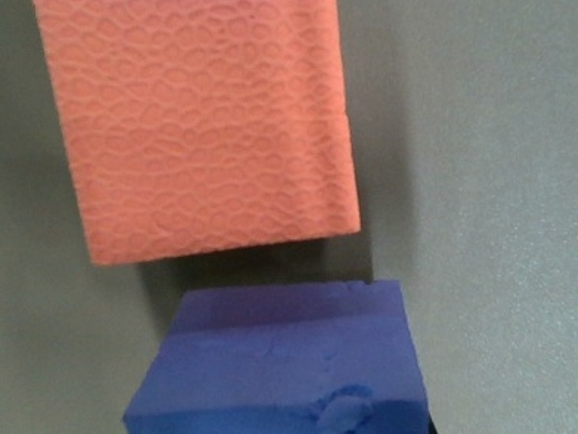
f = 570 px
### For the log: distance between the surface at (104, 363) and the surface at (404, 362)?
approximately 13.3 cm

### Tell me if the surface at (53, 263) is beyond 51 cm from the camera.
no

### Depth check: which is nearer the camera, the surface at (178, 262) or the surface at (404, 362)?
the surface at (404, 362)

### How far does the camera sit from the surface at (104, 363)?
approximately 21.5 cm

